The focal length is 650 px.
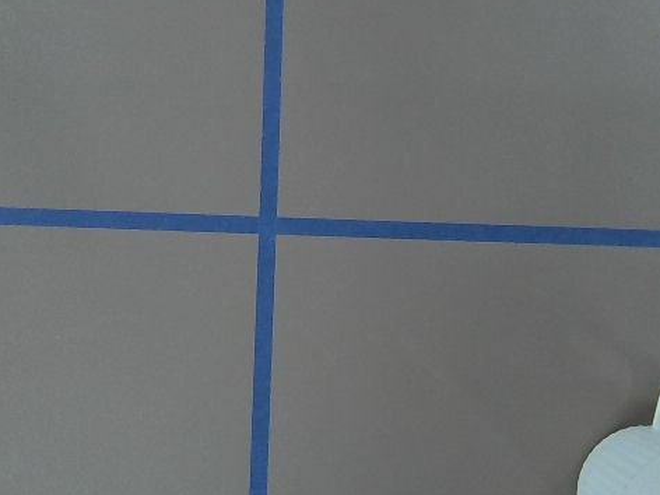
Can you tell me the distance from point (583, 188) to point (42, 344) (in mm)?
317

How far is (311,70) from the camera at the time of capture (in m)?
0.372

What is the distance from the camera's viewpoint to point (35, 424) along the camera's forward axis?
0.361 metres

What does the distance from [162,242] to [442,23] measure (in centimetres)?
20.1

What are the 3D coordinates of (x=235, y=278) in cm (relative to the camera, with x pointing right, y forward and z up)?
(-5.3, 36.6, -1.8)

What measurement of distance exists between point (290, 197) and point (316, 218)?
19 millimetres

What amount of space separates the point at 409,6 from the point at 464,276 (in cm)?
15.6

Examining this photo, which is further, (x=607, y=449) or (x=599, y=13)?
(x=599, y=13)

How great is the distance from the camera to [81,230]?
0.367 m

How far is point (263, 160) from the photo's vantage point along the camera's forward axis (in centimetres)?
37.0

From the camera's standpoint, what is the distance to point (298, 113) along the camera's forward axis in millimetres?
370

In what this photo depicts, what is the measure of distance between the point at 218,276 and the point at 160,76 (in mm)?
117

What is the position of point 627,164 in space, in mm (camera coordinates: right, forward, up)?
(168, 370, 47)

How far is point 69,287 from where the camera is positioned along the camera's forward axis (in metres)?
0.365

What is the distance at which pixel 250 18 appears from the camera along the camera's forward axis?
0.374m

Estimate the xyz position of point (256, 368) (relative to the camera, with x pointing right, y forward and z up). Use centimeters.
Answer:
(-4.1, 36.3, -6.8)

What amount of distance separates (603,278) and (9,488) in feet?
1.163

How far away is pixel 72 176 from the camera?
368 mm

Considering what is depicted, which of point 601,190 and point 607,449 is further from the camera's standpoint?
point 601,190

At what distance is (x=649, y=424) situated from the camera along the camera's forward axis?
0.362 meters
